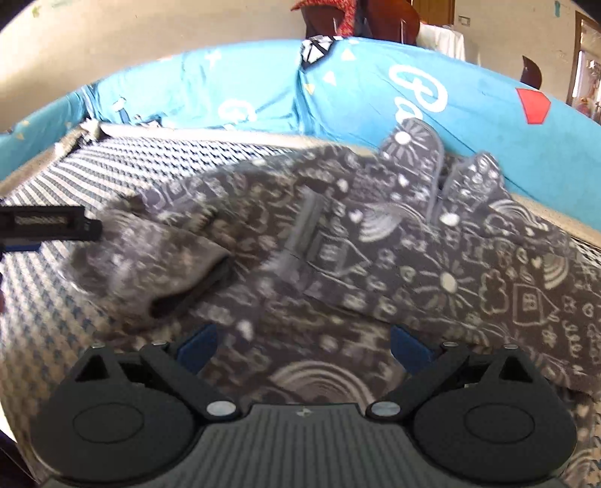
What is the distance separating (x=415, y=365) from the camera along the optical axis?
0.10 meters

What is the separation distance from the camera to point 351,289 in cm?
19.5

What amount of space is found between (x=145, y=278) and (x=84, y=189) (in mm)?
328

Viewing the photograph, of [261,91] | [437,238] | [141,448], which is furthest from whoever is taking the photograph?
[261,91]

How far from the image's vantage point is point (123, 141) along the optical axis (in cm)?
49.6

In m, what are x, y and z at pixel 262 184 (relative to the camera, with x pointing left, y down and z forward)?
(0.041, -0.078, 0.277)

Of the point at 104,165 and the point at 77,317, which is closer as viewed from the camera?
the point at 77,317

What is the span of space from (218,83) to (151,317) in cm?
44.0

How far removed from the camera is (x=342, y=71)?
33.2 cm

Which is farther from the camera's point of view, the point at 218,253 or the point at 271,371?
the point at 218,253

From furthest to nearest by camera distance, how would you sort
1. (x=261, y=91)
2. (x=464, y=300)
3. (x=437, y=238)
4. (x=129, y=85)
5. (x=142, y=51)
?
(x=142, y=51) > (x=129, y=85) > (x=261, y=91) > (x=437, y=238) > (x=464, y=300)

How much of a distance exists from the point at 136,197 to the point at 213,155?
14.3 centimetres

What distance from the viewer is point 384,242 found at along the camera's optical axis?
223mm

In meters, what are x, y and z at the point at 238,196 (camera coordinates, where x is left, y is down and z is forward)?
(0.064, -0.065, 0.273)

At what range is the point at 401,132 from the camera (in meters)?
0.27

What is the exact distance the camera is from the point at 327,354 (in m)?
0.17

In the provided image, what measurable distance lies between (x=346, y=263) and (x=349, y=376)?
0.09 m

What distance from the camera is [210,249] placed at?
0.21 meters

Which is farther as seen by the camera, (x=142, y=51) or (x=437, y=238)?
(x=142, y=51)

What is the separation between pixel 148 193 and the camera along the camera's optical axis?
0.30m

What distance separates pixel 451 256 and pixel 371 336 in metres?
0.10

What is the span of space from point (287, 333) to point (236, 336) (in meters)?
0.03

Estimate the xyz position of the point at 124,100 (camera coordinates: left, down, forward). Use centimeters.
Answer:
(45.2, -40.8, 51.9)
